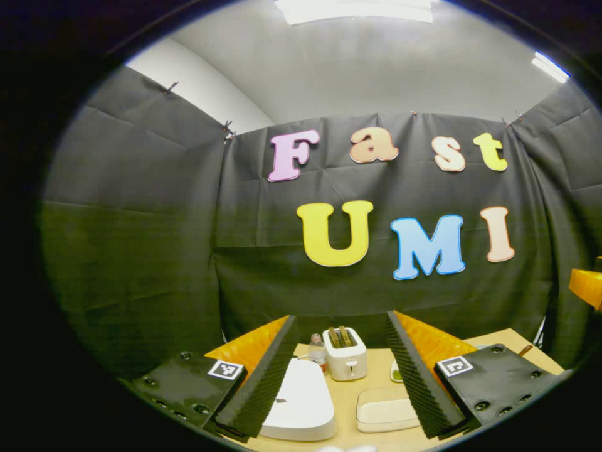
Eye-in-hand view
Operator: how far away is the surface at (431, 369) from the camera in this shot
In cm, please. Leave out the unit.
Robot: 5.8
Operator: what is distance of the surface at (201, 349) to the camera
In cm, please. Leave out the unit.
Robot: 78.9
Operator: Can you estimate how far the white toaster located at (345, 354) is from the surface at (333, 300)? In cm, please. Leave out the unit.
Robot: 36.3
